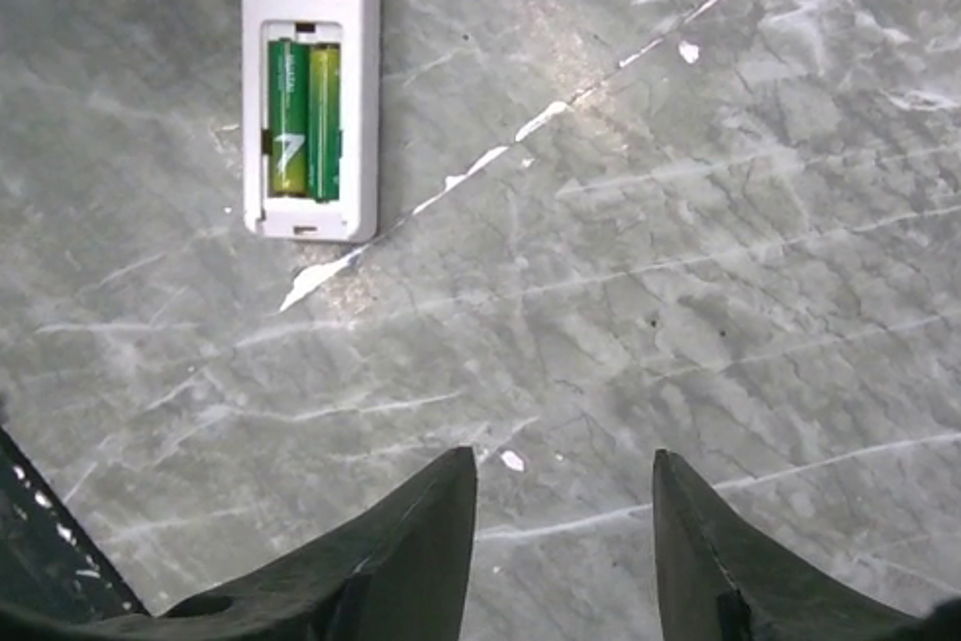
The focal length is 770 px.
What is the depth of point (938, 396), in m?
0.255
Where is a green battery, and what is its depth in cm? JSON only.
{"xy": [289, 55], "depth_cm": 22.1}
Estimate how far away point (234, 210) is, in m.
0.246
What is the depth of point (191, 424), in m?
0.254
